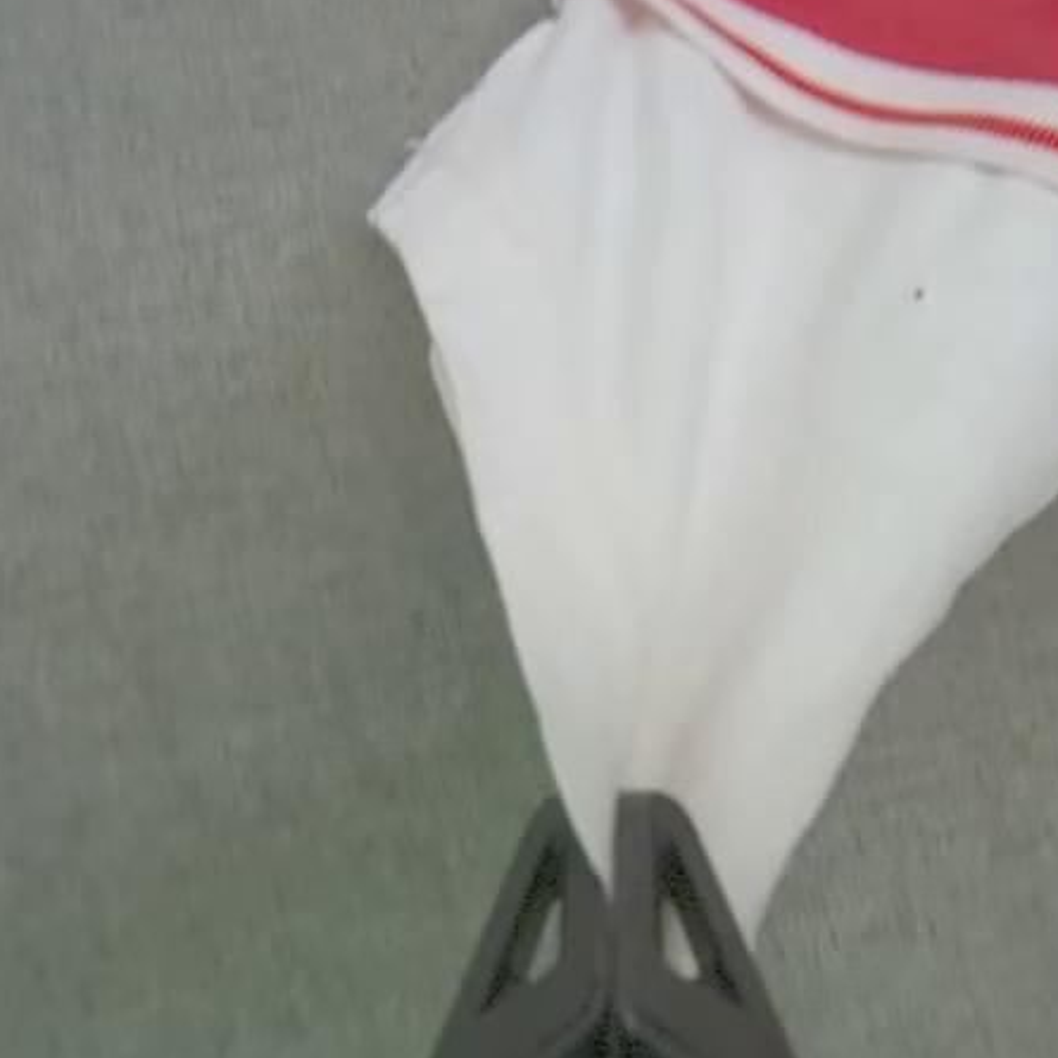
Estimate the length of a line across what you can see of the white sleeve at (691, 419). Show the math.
True span ≈ 9.3 cm
Edges: (389, 191), (943, 610)
Span in pixels = √((943 - 389)² + (610 - 191)²) = 695 px
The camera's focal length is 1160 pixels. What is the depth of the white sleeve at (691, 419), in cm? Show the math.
Depth = focal length · true span / span in pixels = 1160 · 9.3 / 695 = 15.5 cm
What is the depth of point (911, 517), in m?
0.139
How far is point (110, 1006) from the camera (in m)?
0.152
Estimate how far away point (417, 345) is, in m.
0.180
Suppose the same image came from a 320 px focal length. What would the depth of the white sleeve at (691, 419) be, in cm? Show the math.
Depth = focal length · true span / span in pixels = 320 · 9.3 / 695 = 4.3 cm
